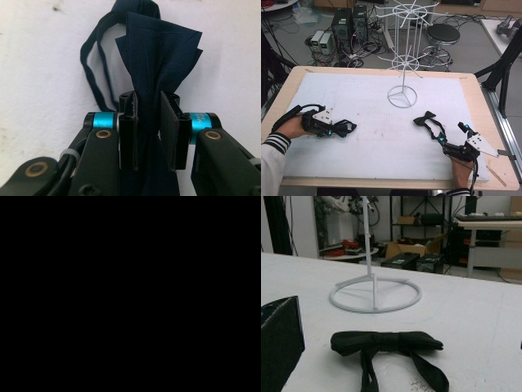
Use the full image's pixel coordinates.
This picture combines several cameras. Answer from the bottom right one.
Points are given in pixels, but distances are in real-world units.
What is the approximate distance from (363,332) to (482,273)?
104.34 inches

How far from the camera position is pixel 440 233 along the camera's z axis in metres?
3.064

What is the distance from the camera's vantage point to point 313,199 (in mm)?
2492

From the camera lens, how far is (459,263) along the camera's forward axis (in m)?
2.927

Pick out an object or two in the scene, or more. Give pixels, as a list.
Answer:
- black tie (387,343)

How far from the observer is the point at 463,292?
1.218ft

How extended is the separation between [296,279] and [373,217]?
3.239 metres

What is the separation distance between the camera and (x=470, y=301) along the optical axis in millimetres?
337

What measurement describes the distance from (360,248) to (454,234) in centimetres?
114.6

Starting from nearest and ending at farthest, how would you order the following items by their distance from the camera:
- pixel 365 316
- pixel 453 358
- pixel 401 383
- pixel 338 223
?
1. pixel 401 383
2. pixel 453 358
3. pixel 365 316
4. pixel 338 223

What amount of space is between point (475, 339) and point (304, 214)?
2473 millimetres

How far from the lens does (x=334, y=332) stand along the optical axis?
0.267 m

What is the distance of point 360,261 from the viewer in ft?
9.578

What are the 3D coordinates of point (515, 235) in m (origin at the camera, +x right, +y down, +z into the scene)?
(1.131, -0.530, 2.235)

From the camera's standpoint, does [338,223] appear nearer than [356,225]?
Yes

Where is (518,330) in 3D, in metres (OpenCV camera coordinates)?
(0.136, 0.040, 0.263)

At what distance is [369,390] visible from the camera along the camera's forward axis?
0.547 feet

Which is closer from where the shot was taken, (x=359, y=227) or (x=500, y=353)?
(x=500, y=353)
